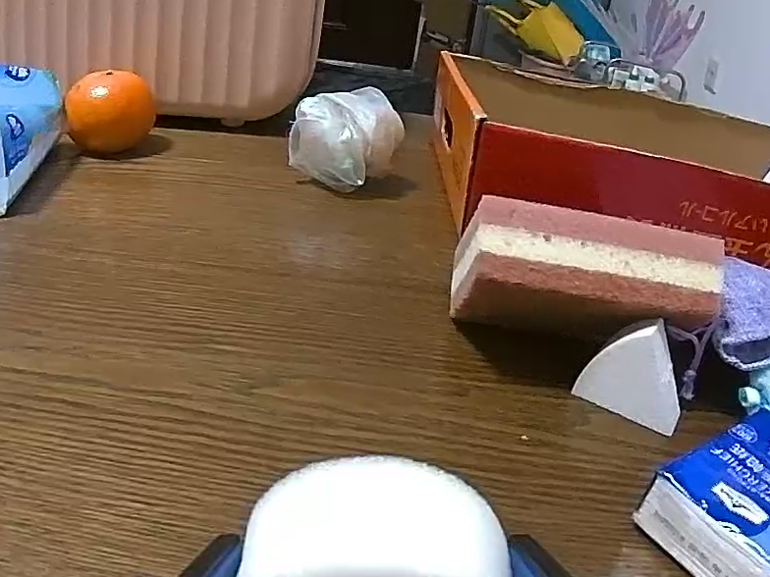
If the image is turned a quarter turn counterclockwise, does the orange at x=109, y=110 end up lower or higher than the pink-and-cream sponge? lower
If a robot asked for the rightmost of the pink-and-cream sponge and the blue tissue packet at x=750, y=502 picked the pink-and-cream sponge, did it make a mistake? yes
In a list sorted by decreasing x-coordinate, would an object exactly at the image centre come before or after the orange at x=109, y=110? before
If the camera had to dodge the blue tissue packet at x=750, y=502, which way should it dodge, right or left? left
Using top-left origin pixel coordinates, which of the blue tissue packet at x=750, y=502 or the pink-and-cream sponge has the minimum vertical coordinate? the pink-and-cream sponge
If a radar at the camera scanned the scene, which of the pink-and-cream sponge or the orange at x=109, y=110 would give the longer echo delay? the orange
